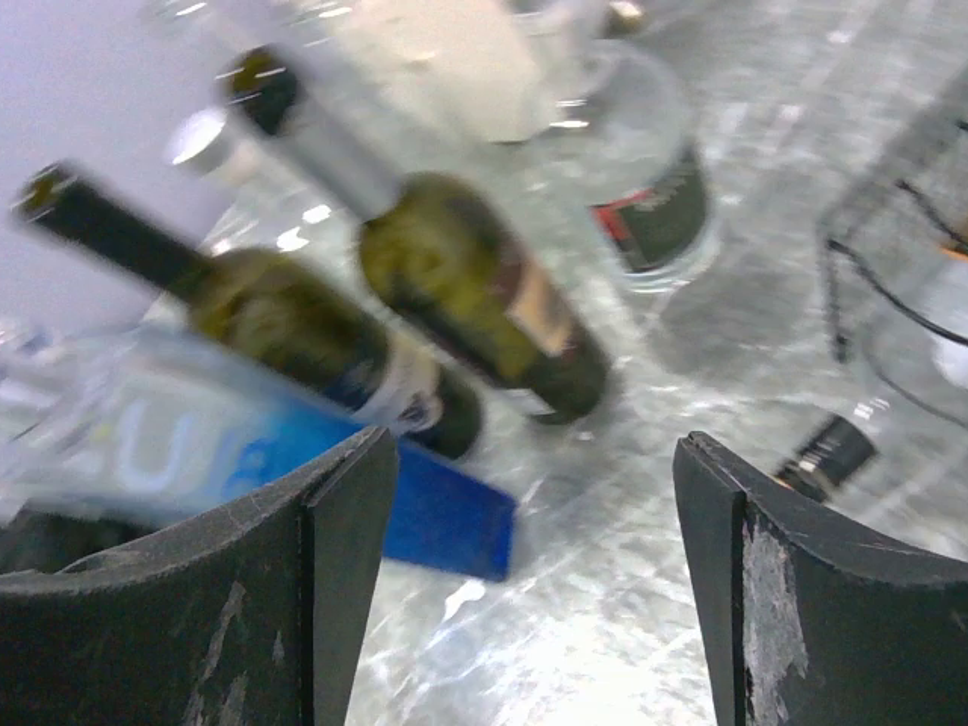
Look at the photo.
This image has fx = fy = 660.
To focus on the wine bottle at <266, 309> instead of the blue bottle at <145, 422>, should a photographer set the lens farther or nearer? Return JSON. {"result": "farther"}
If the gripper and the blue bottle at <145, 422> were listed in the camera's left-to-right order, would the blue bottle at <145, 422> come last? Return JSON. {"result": "no"}
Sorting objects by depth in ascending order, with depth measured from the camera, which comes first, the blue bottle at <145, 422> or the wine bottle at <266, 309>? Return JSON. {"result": "the blue bottle"}
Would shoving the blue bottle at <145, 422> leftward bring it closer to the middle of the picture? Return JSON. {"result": "no"}
